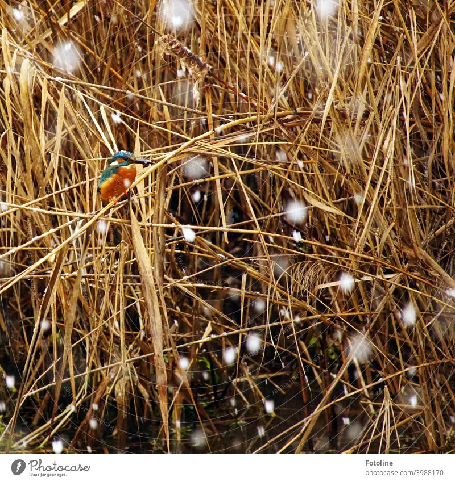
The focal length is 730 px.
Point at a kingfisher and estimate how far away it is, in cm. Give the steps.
Location: (119, 175)
Edges: (100, 197), (135, 155)
Apparent span = √((135 − 100)² + (197 − 155)²) = 55 px
True span ≈ 10.3 cm
Depth = focal length × true span ÷ apparent span = 730 × 10.3 ÷ 55 = 136.7 cm
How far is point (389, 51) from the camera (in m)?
1.487
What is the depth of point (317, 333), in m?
1.521
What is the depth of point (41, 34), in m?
1.487
